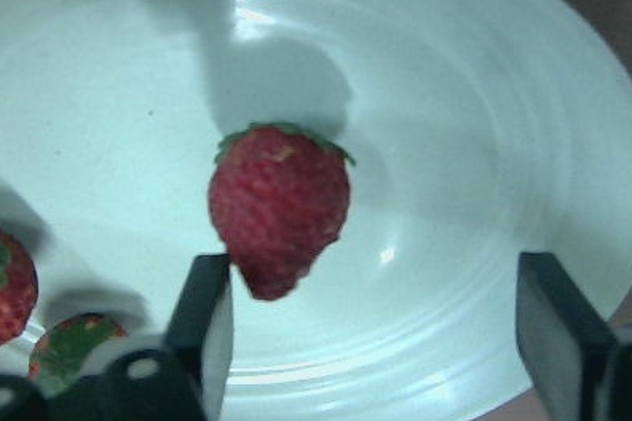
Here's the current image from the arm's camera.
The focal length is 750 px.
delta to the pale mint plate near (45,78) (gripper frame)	Left 2.7 in, up 1.7 in, forward 0.1 in
